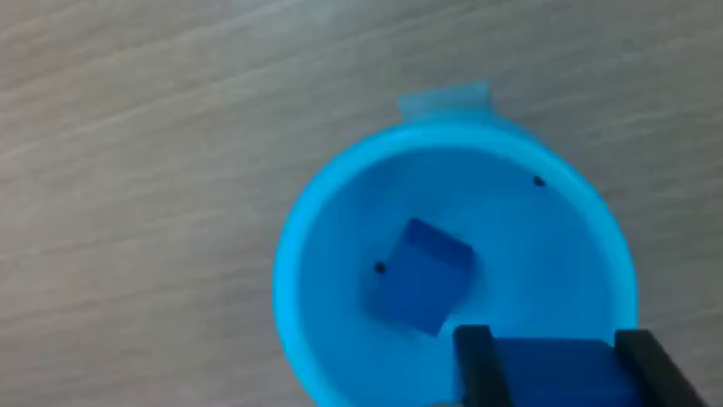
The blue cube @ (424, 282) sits 25.4 centimetres from the camera.
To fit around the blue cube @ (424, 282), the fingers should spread 2.7 centimetres.
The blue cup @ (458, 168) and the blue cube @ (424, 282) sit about 4.2 centimetres from each other.
